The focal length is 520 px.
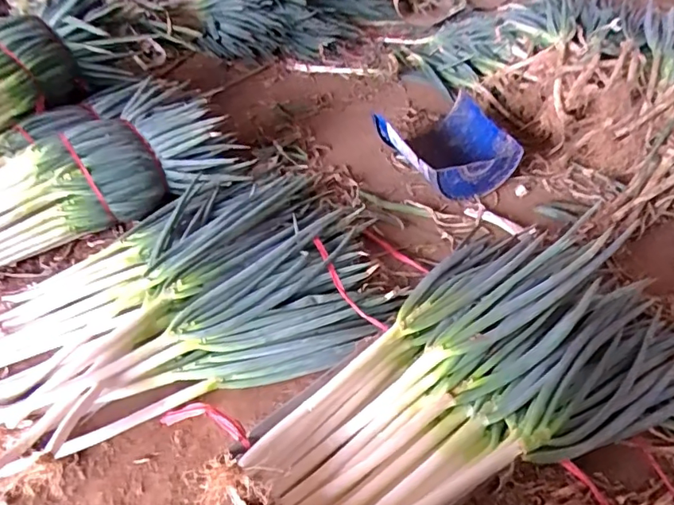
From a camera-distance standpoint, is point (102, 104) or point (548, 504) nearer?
point (548, 504)

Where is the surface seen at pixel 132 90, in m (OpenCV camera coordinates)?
(-0.703, -0.555, 1.797)

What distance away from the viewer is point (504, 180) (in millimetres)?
1544

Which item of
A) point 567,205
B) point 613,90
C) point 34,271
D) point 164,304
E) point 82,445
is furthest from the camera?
point 613,90

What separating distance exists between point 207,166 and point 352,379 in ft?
2.806

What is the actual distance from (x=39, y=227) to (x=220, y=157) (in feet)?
1.654

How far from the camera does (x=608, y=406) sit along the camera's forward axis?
877mm

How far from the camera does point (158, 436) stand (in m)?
0.967

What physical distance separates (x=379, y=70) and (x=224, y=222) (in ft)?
4.857

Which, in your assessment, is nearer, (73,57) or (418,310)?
(418,310)

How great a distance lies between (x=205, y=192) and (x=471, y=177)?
2.471ft

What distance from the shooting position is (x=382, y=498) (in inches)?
30.59

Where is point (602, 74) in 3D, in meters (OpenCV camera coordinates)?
(0.904, -0.607, 1.781)

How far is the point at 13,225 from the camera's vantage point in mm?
1342

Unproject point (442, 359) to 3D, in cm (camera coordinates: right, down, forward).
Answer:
(18.0, 18.3, 89.4)

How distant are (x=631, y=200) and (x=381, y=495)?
1.117 m

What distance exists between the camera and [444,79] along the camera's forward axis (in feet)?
7.342

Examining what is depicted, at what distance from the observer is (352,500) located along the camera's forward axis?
781 millimetres

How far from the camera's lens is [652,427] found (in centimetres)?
90.9

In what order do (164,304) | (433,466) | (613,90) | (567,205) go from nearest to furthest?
(433,466), (164,304), (567,205), (613,90)

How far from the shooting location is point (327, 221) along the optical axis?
1.260m

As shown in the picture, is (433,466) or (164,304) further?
(164,304)

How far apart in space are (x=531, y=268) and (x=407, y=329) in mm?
273
